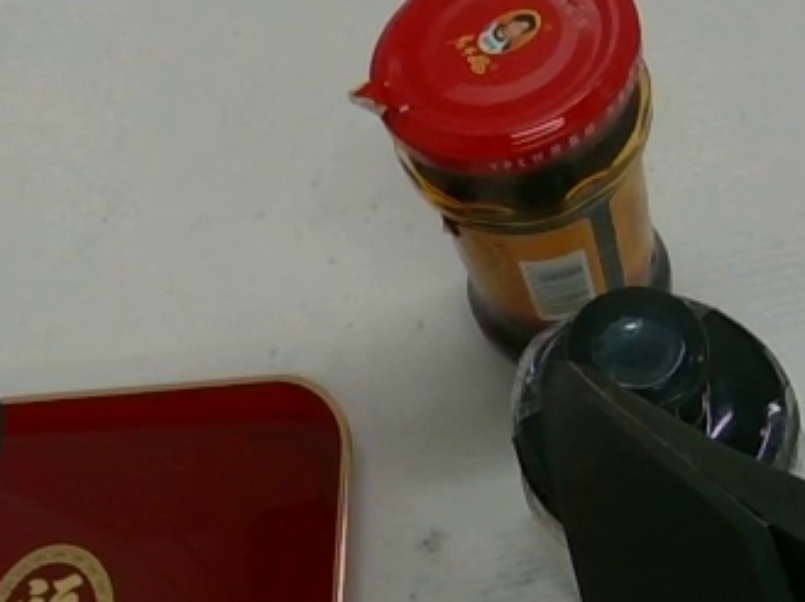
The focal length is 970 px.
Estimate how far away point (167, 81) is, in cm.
47.6
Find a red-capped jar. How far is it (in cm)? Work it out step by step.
Pixel: (510, 77)
Endpoints: (419, 188), (648, 89)
Size in the image = √((648 - 419)² + (188 - 89)²) = 249 px
True size ≈ 6.0 cm
Distance from the camera = focal length × true size / size in the image = 970 × 6.0 / 249 = 23.4 cm
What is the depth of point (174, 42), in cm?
49.0
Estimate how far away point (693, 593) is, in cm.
9.2
